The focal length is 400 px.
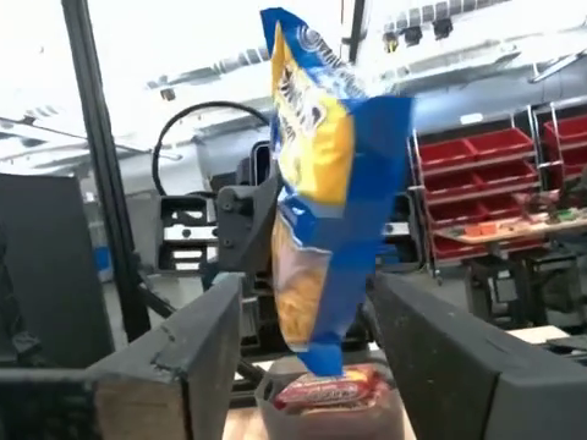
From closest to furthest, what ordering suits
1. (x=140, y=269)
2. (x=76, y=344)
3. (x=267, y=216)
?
(x=267, y=216) < (x=140, y=269) < (x=76, y=344)

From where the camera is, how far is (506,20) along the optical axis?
4371 millimetres

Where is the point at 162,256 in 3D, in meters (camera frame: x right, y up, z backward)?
(-0.088, -0.024, -0.257)

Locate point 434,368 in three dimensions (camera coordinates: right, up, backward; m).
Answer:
(0.027, -0.028, -0.076)

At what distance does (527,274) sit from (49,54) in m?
4.137

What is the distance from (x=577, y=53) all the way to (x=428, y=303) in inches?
220.80

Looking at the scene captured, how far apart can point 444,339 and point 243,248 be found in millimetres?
182

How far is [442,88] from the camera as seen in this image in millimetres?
4661

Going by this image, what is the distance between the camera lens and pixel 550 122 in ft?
12.854

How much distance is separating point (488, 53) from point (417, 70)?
2.608 ft

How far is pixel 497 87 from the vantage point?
4.593 m

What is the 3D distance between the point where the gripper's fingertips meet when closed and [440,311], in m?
0.038

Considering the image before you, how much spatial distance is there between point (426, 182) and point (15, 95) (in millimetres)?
4159

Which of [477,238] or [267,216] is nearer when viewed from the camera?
[267,216]

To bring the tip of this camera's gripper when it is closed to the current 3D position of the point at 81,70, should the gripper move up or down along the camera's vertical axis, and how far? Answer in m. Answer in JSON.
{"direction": "up", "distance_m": 0.272}

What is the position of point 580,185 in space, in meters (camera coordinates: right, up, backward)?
(2.160, 0.263, -3.093)

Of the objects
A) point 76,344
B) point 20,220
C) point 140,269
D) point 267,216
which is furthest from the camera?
point 76,344

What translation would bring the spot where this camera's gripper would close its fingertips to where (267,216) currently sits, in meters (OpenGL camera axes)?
(-0.019, 0.021, -0.110)

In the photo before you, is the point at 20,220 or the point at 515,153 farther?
the point at 515,153

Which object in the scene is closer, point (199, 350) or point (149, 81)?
point (199, 350)

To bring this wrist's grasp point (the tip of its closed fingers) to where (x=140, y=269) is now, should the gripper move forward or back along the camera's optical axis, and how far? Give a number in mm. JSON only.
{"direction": "forward", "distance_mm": 556}

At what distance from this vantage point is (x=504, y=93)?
4.575 m

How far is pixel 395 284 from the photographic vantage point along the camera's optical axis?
0.099 meters

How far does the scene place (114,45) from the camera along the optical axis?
3678 millimetres

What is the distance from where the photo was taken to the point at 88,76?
2.112 ft

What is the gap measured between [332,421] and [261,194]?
38.6 centimetres

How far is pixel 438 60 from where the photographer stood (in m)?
4.589
